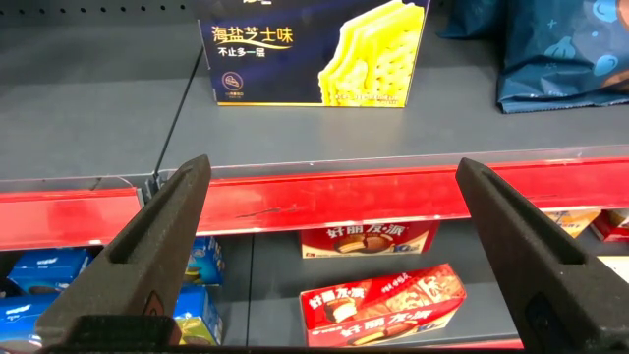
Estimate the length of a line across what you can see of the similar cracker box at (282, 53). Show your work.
Physical span: about 15.4 cm
Edge pixels: (205, 53), (416, 53)
Span in pixels = 416 - 205 = 211 px
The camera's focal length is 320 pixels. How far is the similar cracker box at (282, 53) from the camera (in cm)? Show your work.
Depth = focal length * physical span / span in pixels = 320 * 15.4 / 211 = 23.4 cm
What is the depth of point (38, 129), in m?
0.250
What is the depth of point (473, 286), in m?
0.570
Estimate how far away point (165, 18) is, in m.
0.422
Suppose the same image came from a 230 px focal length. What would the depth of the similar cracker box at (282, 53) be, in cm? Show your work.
Depth = focal length * physical span / span in pixels = 230 * 15.4 / 211 = 16.8 cm
